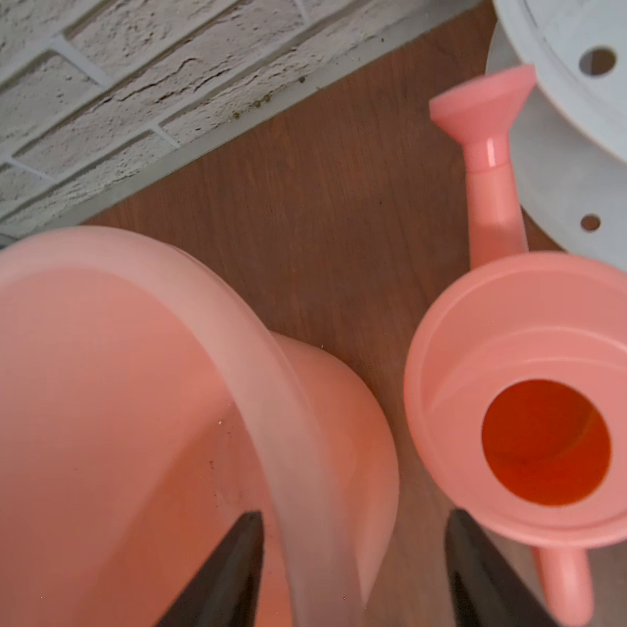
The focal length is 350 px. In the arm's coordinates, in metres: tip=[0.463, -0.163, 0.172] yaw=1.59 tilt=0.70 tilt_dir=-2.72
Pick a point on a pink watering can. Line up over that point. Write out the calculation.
Pink watering can: pixel (578, 393)
Where the gripper would land: (356, 522)
Offset right in the image ≈ 0.067 m
Offset up in the image ≈ 0.032 m
Image right, in the arm's axes = (cos(yaw), sin(yaw)) = (cos(1.59), sin(1.59)) = (-0.019, 1.000)
Image up, in the arm's axes = (-sin(yaw), cos(yaw)) = (-1.000, -0.019)
Move = offset right · image right + offset up · image up = 0.067 · (-0.019, 1.000) + 0.032 · (-1.000, -0.019) = (-0.033, 0.066) m
New position = tip + move = (0.463, -0.163) + (-0.033, 0.066) = (0.430, -0.097) m
Length of the move = √((-0.033)² + 0.066²) = 0.074 m
Already lined up (within 0.02 m)? 0.074 ≥ 0.02, so no
